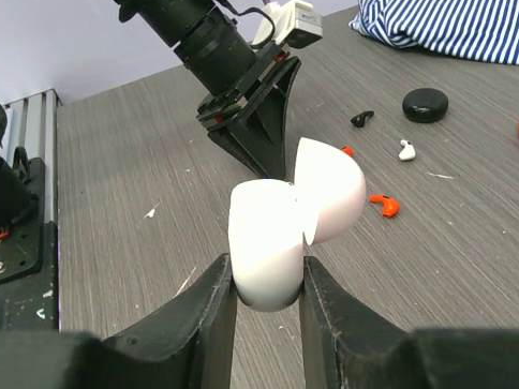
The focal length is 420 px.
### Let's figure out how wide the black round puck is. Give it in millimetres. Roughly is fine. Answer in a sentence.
Measured across, the black round puck comes to 47 mm.

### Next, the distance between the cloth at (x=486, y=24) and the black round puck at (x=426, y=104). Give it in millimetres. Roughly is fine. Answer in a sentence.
The 3D distance between the cloth at (x=486, y=24) and the black round puck at (x=426, y=104) comes to 211 mm.

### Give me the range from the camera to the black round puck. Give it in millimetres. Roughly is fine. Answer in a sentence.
The camera sees the black round puck at a depth of 455 mm.

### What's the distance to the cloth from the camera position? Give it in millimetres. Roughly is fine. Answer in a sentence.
The cloth is at a depth of 562 mm.

